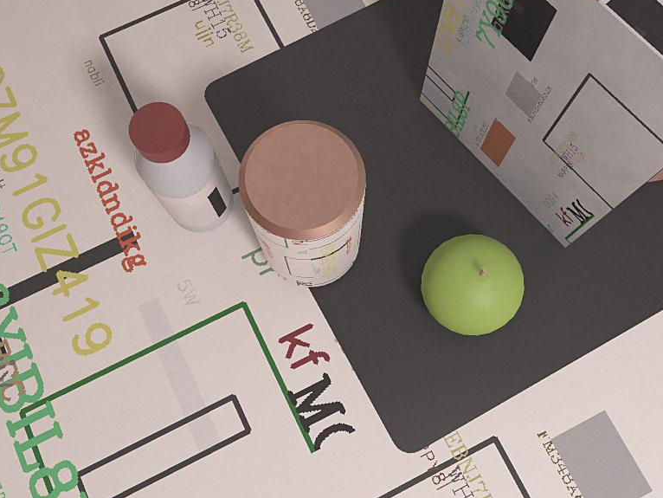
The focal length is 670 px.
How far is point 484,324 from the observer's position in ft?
1.31

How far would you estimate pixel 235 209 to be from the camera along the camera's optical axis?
46.8 centimetres

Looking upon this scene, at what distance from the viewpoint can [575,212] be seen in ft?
1.36

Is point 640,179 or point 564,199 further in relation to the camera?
point 564,199

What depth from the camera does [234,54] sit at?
50.0 cm

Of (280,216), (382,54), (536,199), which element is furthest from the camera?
(382,54)

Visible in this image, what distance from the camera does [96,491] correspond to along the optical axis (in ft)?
1.38

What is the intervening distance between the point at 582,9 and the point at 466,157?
188 millimetres

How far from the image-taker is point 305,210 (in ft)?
1.11

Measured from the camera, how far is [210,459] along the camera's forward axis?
424mm

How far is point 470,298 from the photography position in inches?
15.45

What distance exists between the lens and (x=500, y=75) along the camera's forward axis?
37.9 cm

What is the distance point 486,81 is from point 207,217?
0.19 metres

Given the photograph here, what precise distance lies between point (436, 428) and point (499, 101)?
206mm

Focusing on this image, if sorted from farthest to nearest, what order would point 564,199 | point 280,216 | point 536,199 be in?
point 536,199 → point 564,199 → point 280,216

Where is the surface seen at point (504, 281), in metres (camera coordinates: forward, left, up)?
(0.394, -0.101, -0.019)

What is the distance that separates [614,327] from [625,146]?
0.16 meters

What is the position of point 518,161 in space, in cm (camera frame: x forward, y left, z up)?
(42.8, -12.0, 5.6)

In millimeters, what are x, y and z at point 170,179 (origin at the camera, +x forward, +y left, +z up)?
(377, 91, 39)

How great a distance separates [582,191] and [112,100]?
332mm

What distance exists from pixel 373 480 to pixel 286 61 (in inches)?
11.82

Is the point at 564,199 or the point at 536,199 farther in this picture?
the point at 536,199

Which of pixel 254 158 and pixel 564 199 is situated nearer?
pixel 254 158
